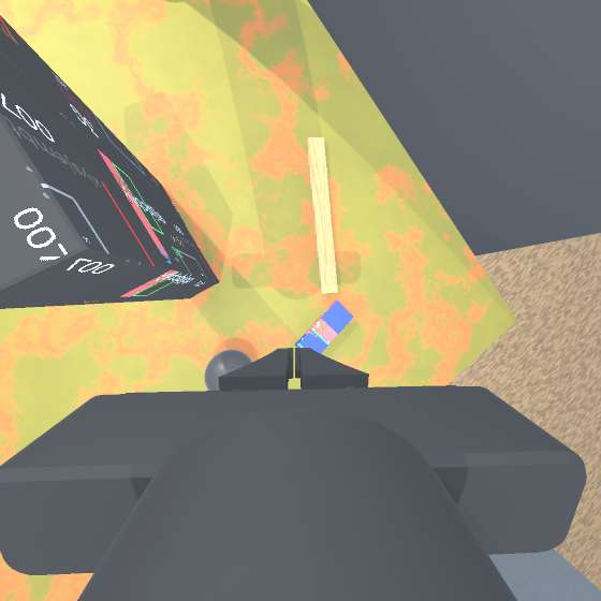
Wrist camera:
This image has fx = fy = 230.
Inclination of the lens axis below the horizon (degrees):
81
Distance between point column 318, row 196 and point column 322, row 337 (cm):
15.9
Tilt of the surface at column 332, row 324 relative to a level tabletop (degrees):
0
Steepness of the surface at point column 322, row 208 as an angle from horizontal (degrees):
0
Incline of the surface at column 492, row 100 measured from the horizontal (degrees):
90
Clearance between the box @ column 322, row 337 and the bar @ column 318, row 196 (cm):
0.9
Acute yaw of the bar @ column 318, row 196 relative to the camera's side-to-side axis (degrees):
84
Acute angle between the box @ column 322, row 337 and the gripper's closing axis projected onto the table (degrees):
46
